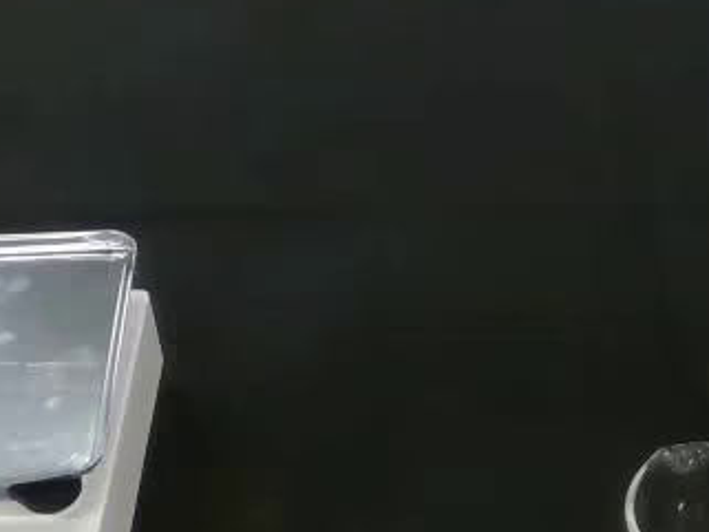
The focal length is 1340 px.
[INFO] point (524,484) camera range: 25 inches
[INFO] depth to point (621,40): 37 inches
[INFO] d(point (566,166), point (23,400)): 15 inches
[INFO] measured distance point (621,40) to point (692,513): 18 inches
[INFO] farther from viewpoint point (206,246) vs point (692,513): Point (206,246)
